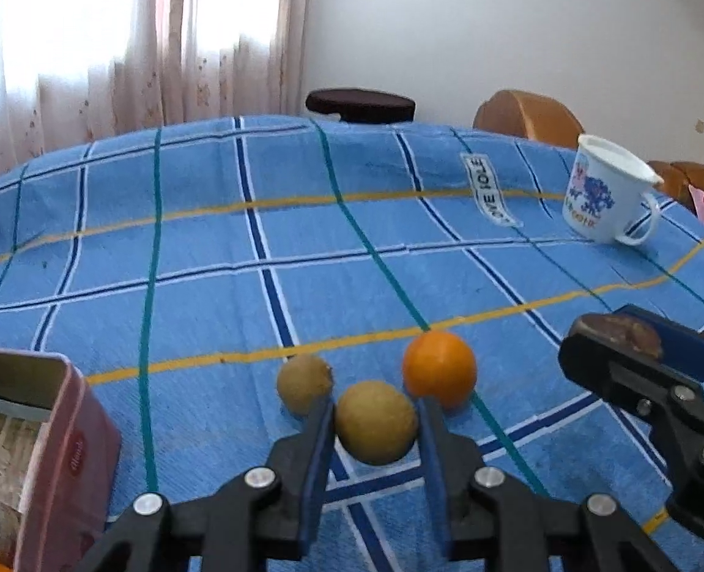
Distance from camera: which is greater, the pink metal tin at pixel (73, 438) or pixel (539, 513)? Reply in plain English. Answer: The pink metal tin at pixel (73, 438) is deeper.
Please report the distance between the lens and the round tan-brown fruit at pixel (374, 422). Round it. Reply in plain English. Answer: Roughly 4 inches.
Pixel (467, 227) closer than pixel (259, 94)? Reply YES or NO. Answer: YES.
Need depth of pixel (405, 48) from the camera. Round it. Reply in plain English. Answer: Estimated at 79 inches.
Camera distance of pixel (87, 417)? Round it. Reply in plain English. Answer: Somewhere near 4 inches.
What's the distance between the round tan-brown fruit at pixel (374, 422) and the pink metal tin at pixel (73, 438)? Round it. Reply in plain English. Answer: Around 4 inches.
